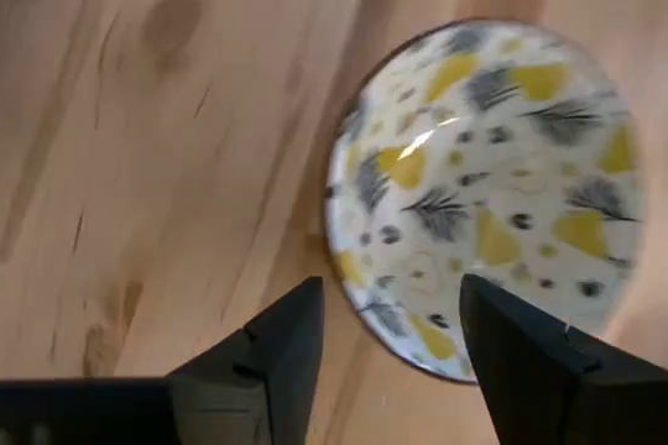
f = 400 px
Would you say the speckled bowl at pixel (488, 186) is less than 4 cm from the gripper's fingertips?
Options: Yes | No
Answer:
No
